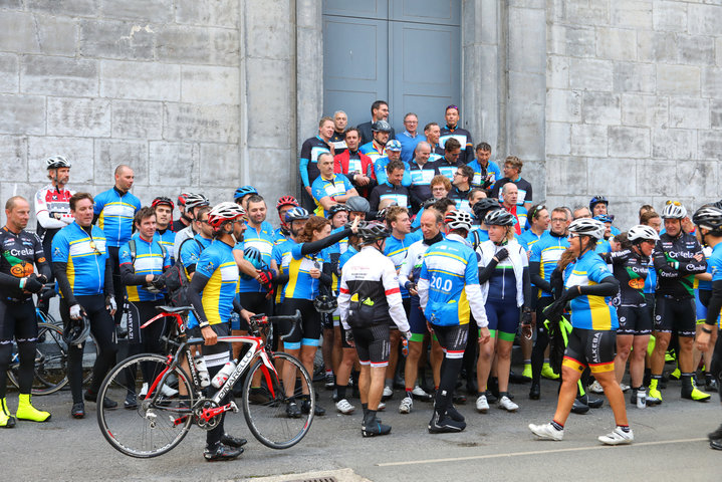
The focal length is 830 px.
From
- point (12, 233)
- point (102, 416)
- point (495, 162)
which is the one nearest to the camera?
point (102, 416)

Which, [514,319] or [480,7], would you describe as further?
[480,7]

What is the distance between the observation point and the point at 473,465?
6699mm

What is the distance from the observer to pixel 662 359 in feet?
33.4

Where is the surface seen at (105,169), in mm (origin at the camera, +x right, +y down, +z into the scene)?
(-3571, -1005, 11594)

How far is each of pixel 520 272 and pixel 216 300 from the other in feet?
12.3

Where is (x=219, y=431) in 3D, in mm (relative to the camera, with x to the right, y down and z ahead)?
(-1188, 1596, 6945)

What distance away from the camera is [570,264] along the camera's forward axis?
793 cm

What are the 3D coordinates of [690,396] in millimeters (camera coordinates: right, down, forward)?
(3996, 1882, 10047)

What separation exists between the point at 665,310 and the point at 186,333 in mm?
6236

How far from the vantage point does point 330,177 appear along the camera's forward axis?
1093 centimetres

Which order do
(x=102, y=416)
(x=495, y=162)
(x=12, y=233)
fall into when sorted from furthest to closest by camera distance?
(x=495, y=162) > (x=12, y=233) > (x=102, y=416)

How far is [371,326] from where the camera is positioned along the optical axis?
791 centimetres

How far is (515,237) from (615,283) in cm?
230

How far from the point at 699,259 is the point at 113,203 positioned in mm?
7188

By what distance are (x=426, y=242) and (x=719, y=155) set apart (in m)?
8.65

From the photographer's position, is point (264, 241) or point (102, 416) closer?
point (102, 416)

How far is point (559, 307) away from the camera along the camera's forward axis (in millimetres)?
7883

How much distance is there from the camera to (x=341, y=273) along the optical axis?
8.72 m

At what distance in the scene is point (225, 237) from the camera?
726 centimetres

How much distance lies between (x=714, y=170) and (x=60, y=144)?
11192 millimetres

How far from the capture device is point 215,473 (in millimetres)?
6516

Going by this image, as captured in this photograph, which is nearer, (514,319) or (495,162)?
(514,319)
